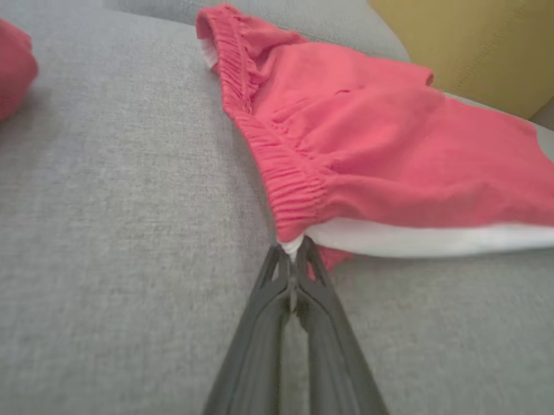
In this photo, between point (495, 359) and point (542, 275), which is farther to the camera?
point (542, 275)

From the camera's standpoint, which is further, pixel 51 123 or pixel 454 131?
pixel 454 131

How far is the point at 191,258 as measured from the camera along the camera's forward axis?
0.110 m

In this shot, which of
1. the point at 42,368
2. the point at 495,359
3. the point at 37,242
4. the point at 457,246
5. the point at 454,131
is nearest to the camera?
the point at 42,368

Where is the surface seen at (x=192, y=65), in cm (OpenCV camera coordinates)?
(-5.8, -9.8, 20.1)

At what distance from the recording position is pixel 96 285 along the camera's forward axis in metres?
0.096

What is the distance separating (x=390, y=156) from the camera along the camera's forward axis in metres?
0.156

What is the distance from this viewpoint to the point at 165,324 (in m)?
0.094

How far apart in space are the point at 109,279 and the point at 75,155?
6.1 centimetres

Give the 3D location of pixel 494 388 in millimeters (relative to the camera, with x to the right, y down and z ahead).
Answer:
(97, 81, 113)

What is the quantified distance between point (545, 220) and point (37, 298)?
27.2 cm

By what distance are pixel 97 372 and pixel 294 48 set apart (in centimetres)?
22.5

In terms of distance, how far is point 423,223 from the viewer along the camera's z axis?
0.475 feet

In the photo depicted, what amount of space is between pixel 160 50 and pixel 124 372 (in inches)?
8.07

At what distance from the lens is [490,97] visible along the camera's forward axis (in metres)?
0.558

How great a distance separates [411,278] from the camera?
0.441 ft

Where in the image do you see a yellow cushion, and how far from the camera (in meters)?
(499,46), 0.484 meters

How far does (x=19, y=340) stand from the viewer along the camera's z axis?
0.266 feet
